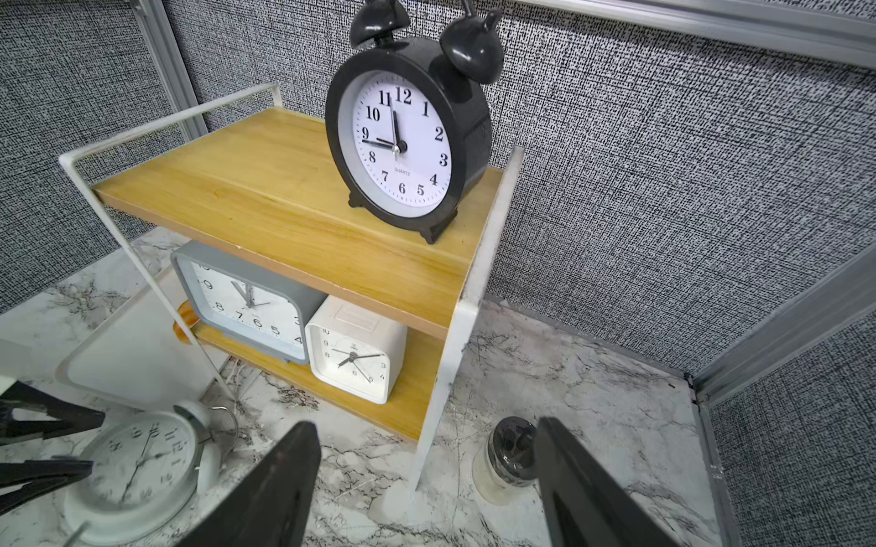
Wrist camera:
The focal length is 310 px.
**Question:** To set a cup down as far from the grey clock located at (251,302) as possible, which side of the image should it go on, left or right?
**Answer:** Right

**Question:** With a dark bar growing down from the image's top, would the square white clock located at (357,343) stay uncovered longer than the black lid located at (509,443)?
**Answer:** No

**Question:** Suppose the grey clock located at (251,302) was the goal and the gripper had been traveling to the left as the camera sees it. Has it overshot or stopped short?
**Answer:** Stopped short

